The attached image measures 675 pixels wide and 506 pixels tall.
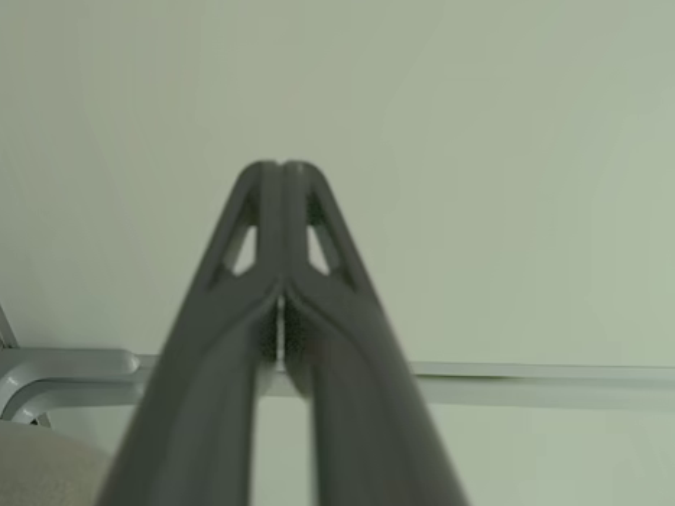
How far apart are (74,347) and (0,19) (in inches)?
18.36

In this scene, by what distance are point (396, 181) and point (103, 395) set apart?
0.512 metres

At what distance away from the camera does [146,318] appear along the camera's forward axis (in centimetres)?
86.8

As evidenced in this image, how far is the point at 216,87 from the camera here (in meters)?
0.639

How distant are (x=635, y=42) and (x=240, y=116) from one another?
34.9 cm

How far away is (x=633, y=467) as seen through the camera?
41.20 inches

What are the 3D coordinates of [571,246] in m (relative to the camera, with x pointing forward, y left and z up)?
(0.775, -0.244, 0.010)

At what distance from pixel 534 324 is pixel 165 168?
46.0cm

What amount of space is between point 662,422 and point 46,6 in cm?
88.1

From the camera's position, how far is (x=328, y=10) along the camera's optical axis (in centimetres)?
58.5

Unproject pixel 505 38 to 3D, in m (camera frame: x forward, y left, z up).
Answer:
(0.601, -0.144, 0.184)

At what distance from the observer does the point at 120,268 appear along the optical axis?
0.808m

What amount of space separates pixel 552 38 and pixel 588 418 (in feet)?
1.807

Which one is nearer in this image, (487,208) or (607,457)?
(487,208)

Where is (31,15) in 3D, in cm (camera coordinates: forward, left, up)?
(58.4, 27.0, 21.0)

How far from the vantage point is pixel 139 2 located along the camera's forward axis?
1.895ft

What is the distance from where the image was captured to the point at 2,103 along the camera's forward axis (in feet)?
2.126

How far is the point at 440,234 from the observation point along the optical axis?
0.767 m

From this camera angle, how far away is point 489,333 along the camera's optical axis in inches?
34.59
